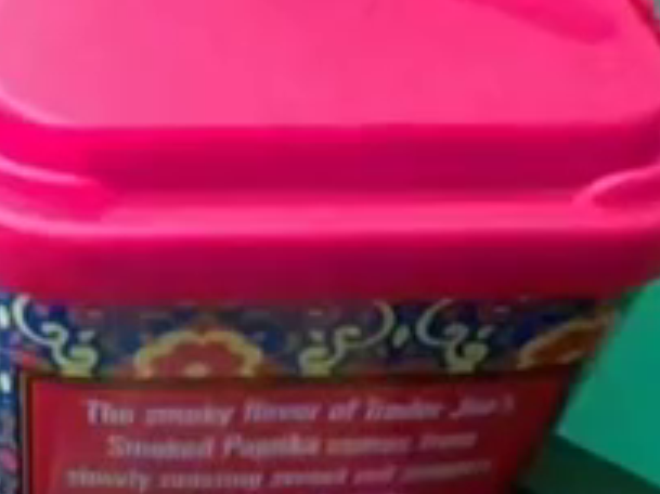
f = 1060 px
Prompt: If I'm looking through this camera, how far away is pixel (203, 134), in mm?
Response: 52 mm.

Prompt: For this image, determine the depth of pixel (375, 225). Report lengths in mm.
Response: 54 mm.

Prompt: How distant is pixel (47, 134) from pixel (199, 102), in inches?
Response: 0.3 in.

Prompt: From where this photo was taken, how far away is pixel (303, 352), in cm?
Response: 6.1 cm.

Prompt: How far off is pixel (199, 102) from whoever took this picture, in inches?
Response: 2.1 in.

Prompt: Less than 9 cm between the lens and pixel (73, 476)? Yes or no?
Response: Yes.

